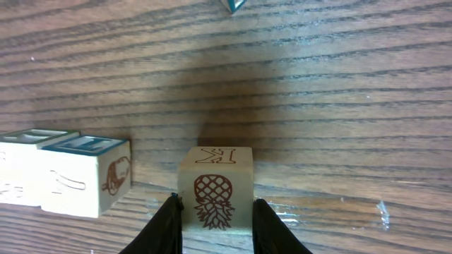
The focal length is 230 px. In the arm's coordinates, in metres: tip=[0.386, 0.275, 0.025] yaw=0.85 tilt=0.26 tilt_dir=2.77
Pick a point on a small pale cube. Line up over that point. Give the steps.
Small pale cube: at (21, 175)
Spot straight below the gripper: (223, 209)
Gap right in the image ≈ -0.093 m
Gap up in the image ≈ 0.010 m
Image right, in the arm's axes = (cos(yaw), sin(yaw)) = (cos(0.85), sin(0.85)) = (0.660, 0.751)
Image up, in the arm's axes = (-sin(yaw), cos(yaw)) = (-0.751, 0.660)
Move = gap right × image right + gap up × image up = -0.093 × (0.660, 0.751) + 0.010 × (-0.751, 0.660) = (-0.069, -0.063) m
New position = tip + move = (0.386, 0.275) + (-0.069, -0.063) = (0.317, 0.212) m
Length of the move = √((-0.069)² + (-0.063)²) = 0.093 m
Lined up before the move (within 0.02 m)? 0.093 ≥ 0.02, so no
